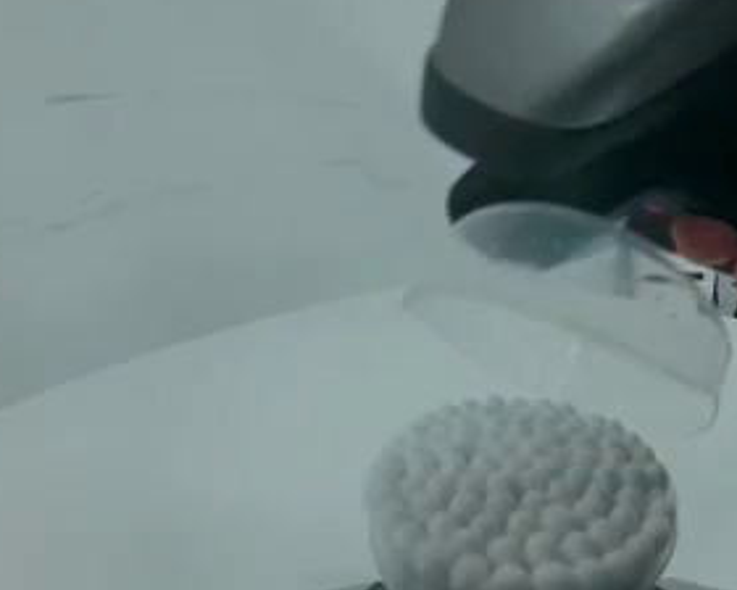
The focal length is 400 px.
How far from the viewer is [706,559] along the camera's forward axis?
9.9 cm

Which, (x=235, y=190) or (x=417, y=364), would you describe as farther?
(x=235, y=190)

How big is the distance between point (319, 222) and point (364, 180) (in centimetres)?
13.0

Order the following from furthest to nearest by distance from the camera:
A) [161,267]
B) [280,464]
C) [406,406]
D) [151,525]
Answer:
[161,267] > [406,406] > [280,464] > [151,525]

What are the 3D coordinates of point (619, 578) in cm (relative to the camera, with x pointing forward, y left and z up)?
(4.5, -3.9, -4.6)

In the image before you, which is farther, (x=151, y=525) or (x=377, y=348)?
(x=377, y=348)

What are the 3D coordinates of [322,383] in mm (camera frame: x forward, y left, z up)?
(309, 37, -66)

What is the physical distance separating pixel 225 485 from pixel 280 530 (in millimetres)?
50

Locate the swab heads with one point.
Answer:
(522, 512)

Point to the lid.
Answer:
[590, 304]

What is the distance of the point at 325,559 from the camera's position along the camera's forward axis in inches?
5.49

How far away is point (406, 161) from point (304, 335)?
1.866 ft

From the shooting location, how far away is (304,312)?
515 millimetres

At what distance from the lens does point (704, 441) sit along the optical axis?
0.173 m

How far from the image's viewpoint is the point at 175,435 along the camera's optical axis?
251mm

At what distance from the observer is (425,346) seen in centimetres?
37.2

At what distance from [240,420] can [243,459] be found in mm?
49

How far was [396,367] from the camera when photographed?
330 millimetres

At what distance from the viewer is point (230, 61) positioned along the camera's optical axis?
0.622 meters
